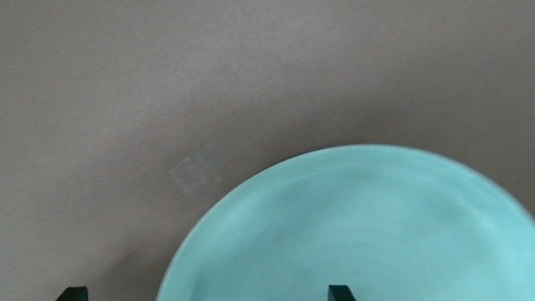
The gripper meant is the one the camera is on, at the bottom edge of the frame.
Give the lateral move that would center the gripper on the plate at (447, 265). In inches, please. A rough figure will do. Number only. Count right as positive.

4

